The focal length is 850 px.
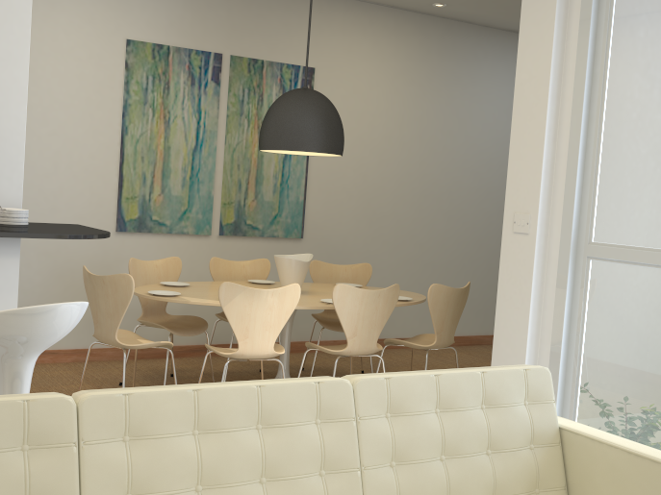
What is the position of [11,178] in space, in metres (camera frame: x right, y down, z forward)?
(-1.45, -0.31, 3.77)

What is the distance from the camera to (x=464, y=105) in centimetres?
846

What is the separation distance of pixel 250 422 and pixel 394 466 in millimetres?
472

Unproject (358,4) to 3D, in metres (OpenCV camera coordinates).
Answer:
(0.25, -2.19, 7.67)

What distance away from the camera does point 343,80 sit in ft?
25.1

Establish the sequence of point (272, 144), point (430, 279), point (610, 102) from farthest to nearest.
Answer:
point (430, 279) > point (272, 144) > point (610, 102)

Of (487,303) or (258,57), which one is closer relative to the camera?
(258,57)

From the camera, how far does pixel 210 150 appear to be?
22.9 feet

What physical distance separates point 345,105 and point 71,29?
2.54 m

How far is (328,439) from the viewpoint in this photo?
7.58 feet

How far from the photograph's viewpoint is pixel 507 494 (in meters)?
2.62

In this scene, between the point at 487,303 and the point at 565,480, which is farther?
the point at 487,303

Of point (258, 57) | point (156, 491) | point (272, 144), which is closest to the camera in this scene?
point (156, 491)

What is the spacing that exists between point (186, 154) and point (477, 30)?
336cm

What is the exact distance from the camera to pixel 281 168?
7.37 metres

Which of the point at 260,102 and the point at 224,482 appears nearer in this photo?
the point at 224,482

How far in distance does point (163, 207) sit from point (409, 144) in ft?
8.42

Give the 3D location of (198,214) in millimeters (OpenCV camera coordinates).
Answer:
(-1090, -270, 6976)

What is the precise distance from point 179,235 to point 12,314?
14.0 feet

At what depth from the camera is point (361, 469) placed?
2.35 m

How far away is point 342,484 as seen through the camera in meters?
2.30

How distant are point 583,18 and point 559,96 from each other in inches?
16.5

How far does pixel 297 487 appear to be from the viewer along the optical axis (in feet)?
7.31
